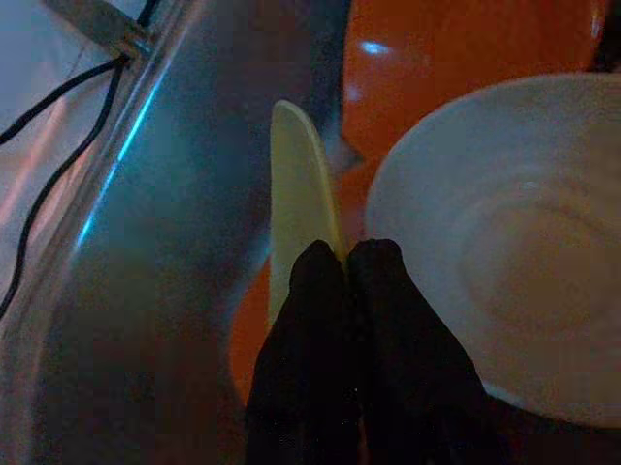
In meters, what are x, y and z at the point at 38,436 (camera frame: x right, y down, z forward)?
(-0.154, 0.112, 0.224)

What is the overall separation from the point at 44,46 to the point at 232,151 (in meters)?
0.176

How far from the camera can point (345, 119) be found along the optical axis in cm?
31.8

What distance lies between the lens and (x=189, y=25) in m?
0.290

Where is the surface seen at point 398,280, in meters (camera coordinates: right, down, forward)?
(0.017, 0.008, 0.075)

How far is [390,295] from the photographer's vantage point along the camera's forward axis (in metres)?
0.071

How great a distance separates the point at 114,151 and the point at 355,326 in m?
0.285

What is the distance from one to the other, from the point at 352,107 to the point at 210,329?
0.721 ft

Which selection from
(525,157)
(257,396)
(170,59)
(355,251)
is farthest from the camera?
(170,59)

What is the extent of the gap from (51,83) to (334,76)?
23.9 cm

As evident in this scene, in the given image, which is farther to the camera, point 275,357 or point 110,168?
point 110,168

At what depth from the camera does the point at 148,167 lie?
0.304 meters

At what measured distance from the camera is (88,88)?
0.337 m

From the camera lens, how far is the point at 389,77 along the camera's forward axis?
288 mm

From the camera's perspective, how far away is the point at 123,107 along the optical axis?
0.305m

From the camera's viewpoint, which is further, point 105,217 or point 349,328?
point 105,217

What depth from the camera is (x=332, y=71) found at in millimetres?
338

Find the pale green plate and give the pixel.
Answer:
[298,208]
